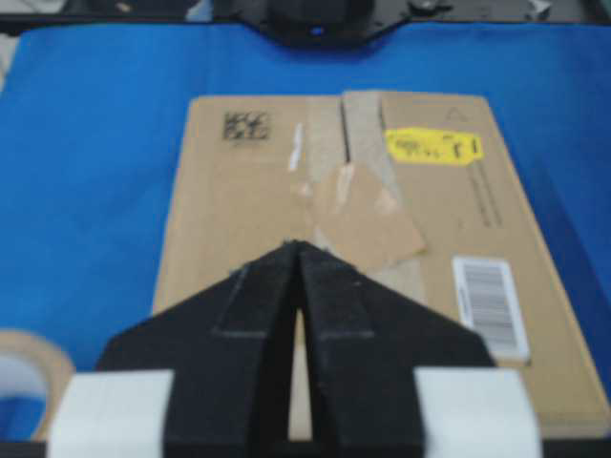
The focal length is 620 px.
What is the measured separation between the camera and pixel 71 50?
2.213 feet

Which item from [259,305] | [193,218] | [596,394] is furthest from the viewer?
[193,218]

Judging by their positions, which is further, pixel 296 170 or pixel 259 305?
pixel 296 170

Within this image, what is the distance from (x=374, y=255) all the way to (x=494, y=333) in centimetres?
7.1

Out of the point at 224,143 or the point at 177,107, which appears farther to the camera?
the point at 177,107

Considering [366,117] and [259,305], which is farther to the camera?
[366,117]

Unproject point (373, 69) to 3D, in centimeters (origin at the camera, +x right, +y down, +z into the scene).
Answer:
(7.6, -17.7, 65.4)

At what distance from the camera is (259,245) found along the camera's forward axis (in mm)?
332

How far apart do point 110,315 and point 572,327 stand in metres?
0.29

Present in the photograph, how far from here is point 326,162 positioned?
37.9 centimetres

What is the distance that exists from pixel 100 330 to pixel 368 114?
0.23 meters

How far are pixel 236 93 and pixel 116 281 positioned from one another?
252mm

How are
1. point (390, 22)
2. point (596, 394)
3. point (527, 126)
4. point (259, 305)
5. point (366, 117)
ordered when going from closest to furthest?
point (259, 305) < point (596, 394) < point (366, 117) < point (527, 126) < point (390, 22)

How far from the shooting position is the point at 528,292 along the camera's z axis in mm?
312

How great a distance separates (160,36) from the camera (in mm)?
696

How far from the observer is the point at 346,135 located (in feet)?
1.31

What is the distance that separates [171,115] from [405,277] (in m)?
0.36

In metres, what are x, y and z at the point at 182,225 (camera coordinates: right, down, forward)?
(-0.066, -0.006, 0.345)

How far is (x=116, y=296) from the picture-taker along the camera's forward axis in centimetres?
44.2

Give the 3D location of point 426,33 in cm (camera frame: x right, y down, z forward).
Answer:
(14.2, -23.1, 70.6)

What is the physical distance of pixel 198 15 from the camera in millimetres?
717

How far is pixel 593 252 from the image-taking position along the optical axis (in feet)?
1.56

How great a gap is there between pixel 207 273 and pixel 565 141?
40.1cm
